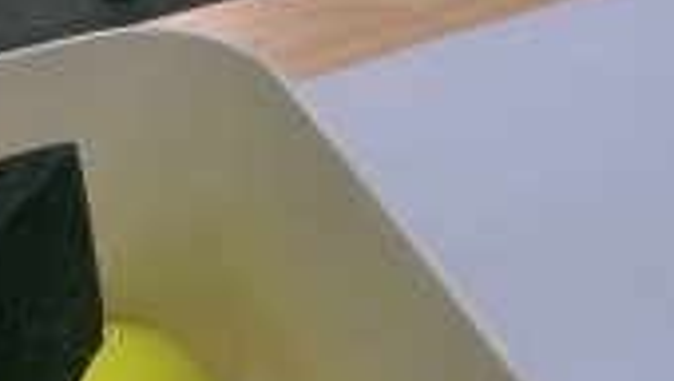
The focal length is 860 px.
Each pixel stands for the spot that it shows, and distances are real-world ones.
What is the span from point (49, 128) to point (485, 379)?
4.89 inches

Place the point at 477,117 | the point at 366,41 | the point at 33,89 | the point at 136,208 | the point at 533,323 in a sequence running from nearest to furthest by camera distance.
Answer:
the point at 33,89 → the point at 136,208 → the point at 533,323 → the point at 477,117 → the point at 366,41

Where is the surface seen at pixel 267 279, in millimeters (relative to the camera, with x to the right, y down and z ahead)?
(-20, 26, 251)

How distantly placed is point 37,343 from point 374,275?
0.344 ft

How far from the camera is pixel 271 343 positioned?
27.1 centimetres

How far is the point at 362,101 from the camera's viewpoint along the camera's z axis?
1.364 ft

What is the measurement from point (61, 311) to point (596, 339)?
0.874 feet

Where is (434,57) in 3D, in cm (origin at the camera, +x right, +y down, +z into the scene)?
(5.0, -6.7, 44.0)

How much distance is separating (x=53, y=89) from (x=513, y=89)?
26.5cm

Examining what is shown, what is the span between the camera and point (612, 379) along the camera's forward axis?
1.015 ft

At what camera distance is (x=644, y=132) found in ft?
1.328

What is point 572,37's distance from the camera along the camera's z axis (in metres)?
0.453

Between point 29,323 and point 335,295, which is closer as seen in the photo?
point 29,323

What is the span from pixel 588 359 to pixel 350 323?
147 mm

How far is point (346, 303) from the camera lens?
20.4 centimetres

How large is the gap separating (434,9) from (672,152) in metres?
0.169

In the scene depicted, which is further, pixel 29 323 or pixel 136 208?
pixel 136 208

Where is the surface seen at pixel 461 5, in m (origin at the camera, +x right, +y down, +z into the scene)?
(0.073, -0.106, 0.506)

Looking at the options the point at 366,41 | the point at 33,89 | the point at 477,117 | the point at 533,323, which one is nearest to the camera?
the point at 33,89

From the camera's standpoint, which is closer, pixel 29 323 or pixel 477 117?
pixel 29 323

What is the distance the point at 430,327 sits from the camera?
0.168 metres

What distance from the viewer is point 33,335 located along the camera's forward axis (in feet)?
0.284

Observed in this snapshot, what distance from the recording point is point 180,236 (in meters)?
0.250
